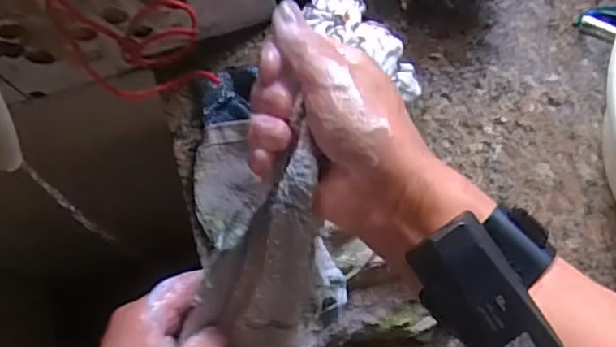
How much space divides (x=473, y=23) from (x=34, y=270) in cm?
71.2

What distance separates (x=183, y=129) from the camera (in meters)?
0.530

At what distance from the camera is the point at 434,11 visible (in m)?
0.537

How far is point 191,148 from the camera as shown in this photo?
0.525 meters

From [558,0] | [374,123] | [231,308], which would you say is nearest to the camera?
[374,123]

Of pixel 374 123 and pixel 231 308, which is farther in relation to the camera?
pixel 231 308

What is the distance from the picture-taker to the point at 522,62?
0.523 meters

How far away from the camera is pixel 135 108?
753 mm

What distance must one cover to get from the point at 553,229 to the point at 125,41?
35.6cm

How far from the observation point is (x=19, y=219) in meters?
0.893

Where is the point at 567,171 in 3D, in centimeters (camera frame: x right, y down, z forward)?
(21.2, -0.2, 49.3)

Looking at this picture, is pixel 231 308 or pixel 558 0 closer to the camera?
pixel 231 308

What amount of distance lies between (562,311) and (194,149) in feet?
1.132

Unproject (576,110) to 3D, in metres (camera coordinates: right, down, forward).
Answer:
(0.223, -0.052, 0.506)

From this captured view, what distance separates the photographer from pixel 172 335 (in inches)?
13.51

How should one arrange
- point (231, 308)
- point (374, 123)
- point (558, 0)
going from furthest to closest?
point (558, 0) → point (231, 308) → point (374, 123)

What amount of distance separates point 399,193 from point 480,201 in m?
0.038

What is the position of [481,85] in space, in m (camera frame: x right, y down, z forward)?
(0.146, -0.072, 0.520)

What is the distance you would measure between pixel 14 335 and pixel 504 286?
2.851 feet

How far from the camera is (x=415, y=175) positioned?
286mm

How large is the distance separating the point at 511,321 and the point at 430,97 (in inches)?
12.45

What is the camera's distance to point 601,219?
0.479 metres
